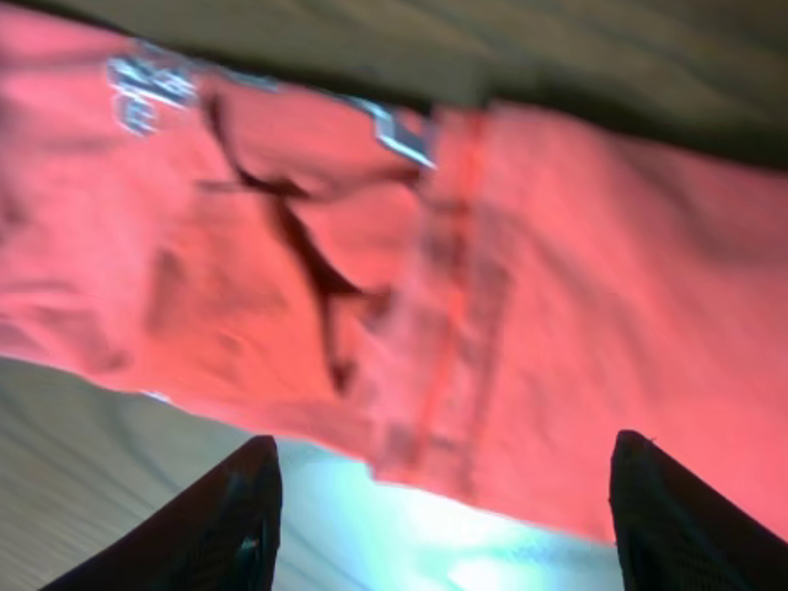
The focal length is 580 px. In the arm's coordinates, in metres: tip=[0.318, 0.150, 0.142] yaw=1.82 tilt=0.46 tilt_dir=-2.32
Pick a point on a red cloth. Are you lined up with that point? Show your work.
Red cloth: at (540, 297)
Where the gripper would land: (532, 347)
Gap right in the picture ≈ 0.003 m
Gap up in the picture ≈ 0.019 m
Picture right, in the arm's axes = (cos(yaw), sin(yaw)) = (cos(1.82), sin(1.82)) = (-0.247, 0.969)
Picture up, in the arm's axes = (-sin(yaw), cos(yaw)) = (-0.969, -0.247)
Move = gap right × picture right + gap up × picture up = 0.003 × (-0.247, 0.969) + 0.019 × (-0.969, -0.247) = (-0.019, -0.002) m
Goal = tip + move = (0.318, 0.150) + (-0.019, -0.002) = (0.299, 0.148) m
Distance to move = √((-0.019)² + (-0.002)²) = 0.019 m
Lined up (within 0.02 m)? 0.019 < 0.02, so yes
